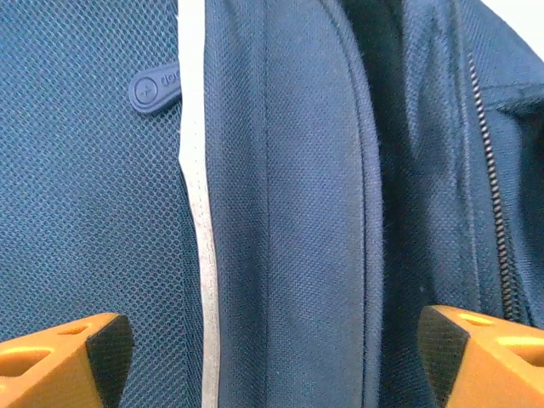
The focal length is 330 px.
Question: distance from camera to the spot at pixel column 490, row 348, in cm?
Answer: 6.5 cm

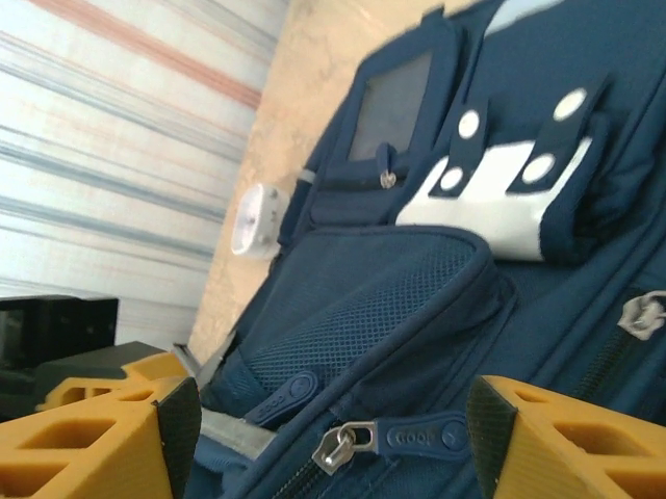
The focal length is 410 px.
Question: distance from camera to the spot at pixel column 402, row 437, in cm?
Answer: 11.7 cm

